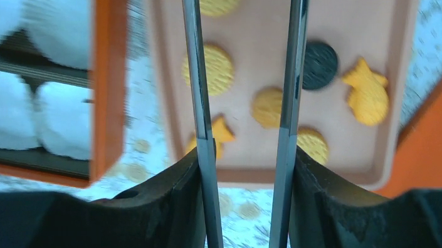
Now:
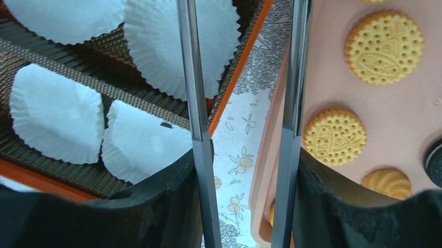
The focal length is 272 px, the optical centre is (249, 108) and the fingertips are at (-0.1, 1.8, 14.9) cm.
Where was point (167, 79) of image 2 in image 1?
[70, 57]
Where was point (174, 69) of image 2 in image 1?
[76, 49]
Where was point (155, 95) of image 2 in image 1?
[64, 69]
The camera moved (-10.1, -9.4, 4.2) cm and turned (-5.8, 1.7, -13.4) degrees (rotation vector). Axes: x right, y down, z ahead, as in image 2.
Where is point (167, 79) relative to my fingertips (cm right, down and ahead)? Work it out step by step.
Match in image 1: (70, 57)
Lens distortion: small
Corrected for the turn = (70, 57) rotated by (5.8, -1.7, 13.4) degrees = (73, -17)
Parallax in y = -17 - 79 = -96 px
Pixels from centre = -17 - 108 = -125 px
Depth = (focal length * move down - pixels from centre * move ahead) / parallax = (272 * (-9.4) - (-125) * 4.2) / (-96) = (-2556.8 - (-525)) / (-96) = -2031.8 / (-96) = 21.2 cm
Right of the camera = (x - centre x) * depth / focal length = (167 - 249) * 21.2 / 272 = -6.4 cm
Down from the camera = (y - centre y) * depth / focal length = (79 - 108) * 21.2 / 272 = -2.3 cm
From the fingertips = (right, down, depth) - fingertips = (-6.4, -2.3, 21.2) - (-0.1, 1.8, 14.9) = (-6.3, -4.1, 6.3) cm
Is that point where the fingertips would close? no
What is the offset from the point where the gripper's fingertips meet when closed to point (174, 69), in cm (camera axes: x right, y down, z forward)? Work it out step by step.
Match in image 1: (76, 49)
Lens distortion: small
Corrected for the turn = (76, 49) rotated by (5.8, -1.7, 13.4) degrees = (81, -24)
Parallax in x = 81 - 174 = -93 px
Pixels from centre = 81 - 249 = -168 px
Depth = (focal length * move right - pixels from centre * move ahead) / parallax = (272 * (-10.1) - (-168) * 4.2) / (-93) = (-2747.2 - (-705.6)) / (-93) = -2041.6 / (-93) = 22.0 cm
Right of the camera = (x - centre x) * depth / focal length = (174 - 249) * 22.0 / 272 = -6.1 cm
Down from the camera = (y - centre y) * depth / focal length = (69 - 108) * 22.0 / 272 = -3.2 cm
From the fingertips = (right, down, depth) - fingertips = (-6.1, -3.2, 22.0) - (-0.1, 1.8, 14.9) = (-6.0, -5.0, 7.1) cm
Is that point where the fingertips would close? no
